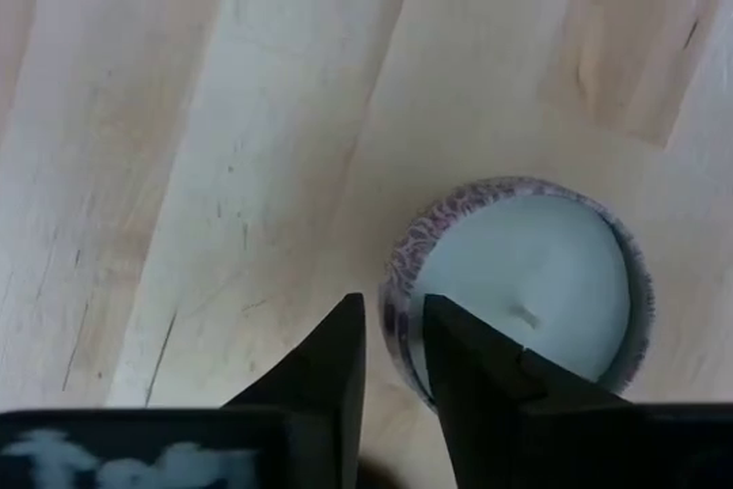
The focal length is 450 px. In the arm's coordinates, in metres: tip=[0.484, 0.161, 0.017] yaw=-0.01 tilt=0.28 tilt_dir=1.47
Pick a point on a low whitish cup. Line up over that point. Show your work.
Low whitish cup: at (519, 294)
Spot straight below the gripper: (404, 319)
Error right in the image ≈ 0.031 m
Error up in the image ≈ 0.005 m
Image right, in the arm's axes = (cos(yaw), sin(yaw)) = (cos(-0.01), sin(-0.01)) = (1.000, -0.010)
Image up, in the arm's axes = (-sin(yaw), cos(yaw)) = (0.010, 1.000)
Move = error right · image right + error up · image up = 0.031 · (1.000, -0.010) + 0.005 · (0.010, 1.000) = (0.031, 0.005) m
Goal = tip + move = (0.484, 0.161) + (0.031, 0.005) = (0.515, 0.166) m
Distance to move = √(0.031² + 0.005²) = 0.031 m
Lined up before moving (within 0.02 m)? 0.031 ≥ 0.02, so no
